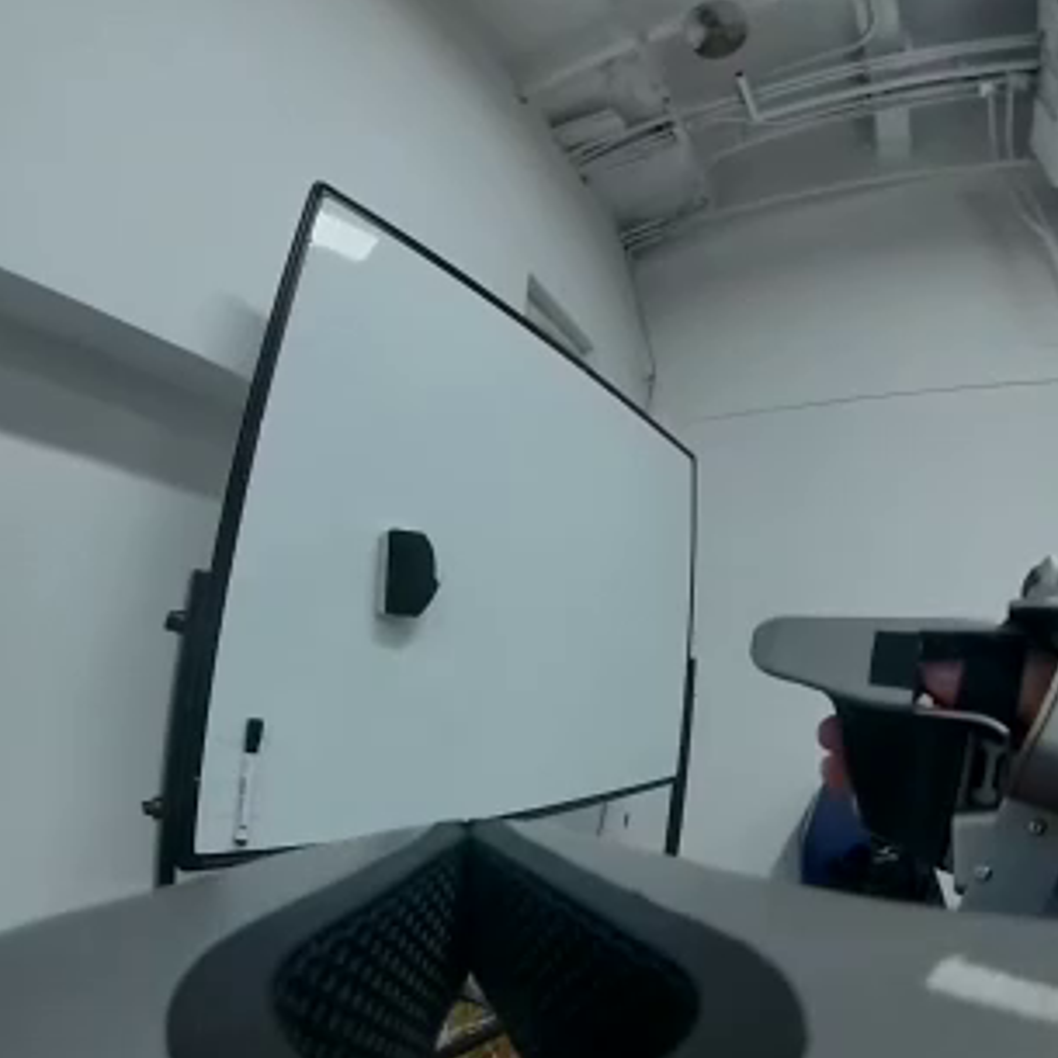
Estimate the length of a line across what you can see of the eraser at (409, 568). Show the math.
Physical span ≈ 11.7 cm
Edge pixels: (409, 529), (409, 619)
Span in pixels = 619 - 529 = 90 px
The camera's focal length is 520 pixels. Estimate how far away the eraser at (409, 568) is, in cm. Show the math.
Distance from the camera = focal length × physical span / span in pixels = 520 × 11.7 / 90 = 67.6 cm
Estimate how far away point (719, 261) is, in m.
2.102
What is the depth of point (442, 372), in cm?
77.1
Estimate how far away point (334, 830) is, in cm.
59.4
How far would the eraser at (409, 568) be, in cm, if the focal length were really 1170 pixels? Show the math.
Distance from the camera = focal length × physical span / span in pixels = 1170 × 11.7 / 90 = 152.1 cm
